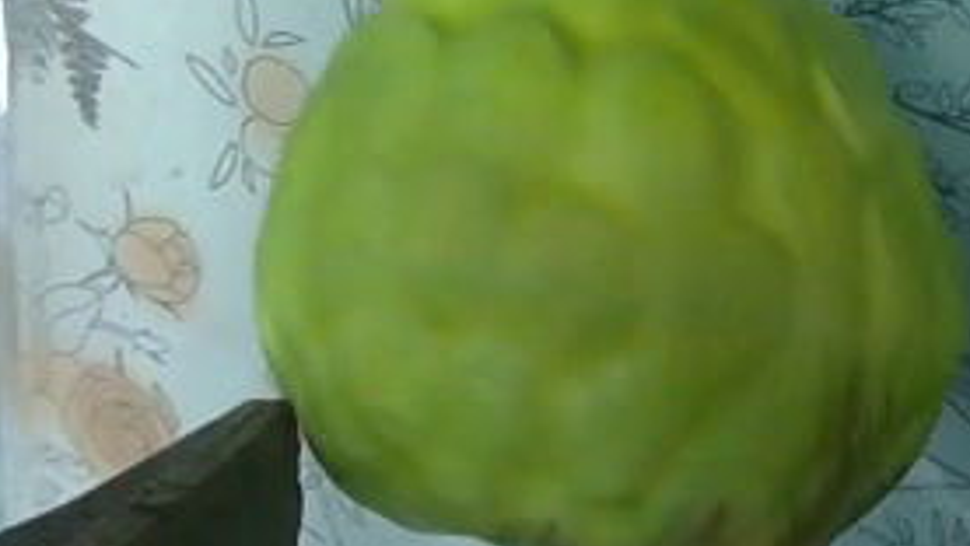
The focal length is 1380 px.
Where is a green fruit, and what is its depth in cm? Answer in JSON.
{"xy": [611, 274], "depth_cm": 13.1}
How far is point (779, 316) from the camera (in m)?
0.14
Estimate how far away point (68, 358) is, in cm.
25.5
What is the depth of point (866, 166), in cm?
14.9
